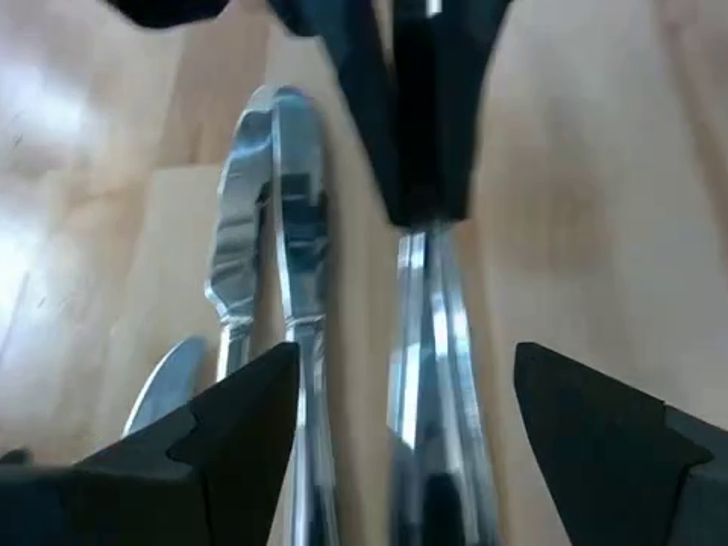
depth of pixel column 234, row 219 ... 0.19 meters
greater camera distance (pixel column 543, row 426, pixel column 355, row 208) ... pixel column 355, row 208
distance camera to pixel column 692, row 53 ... 0.20 meters
